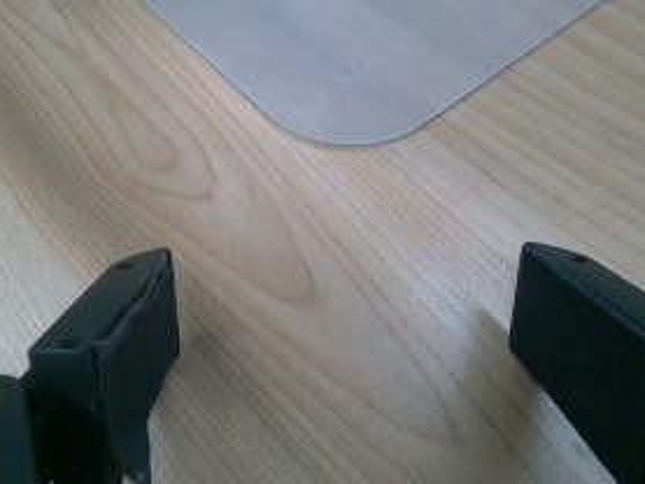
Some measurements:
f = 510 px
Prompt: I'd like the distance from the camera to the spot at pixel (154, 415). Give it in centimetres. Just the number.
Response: 9.7

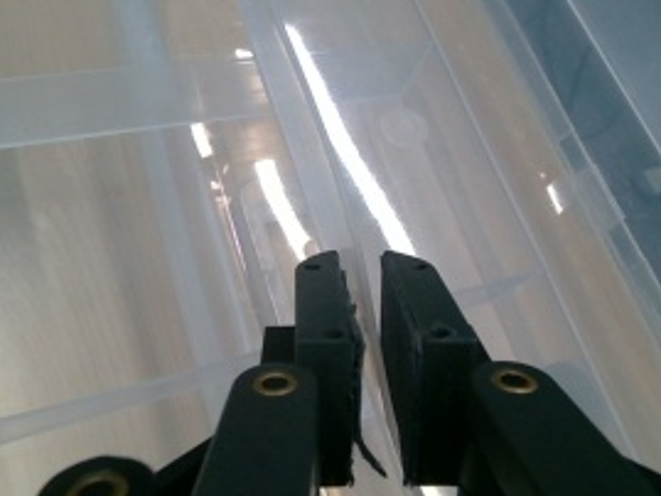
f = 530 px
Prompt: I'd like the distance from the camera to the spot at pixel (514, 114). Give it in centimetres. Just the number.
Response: 35.8

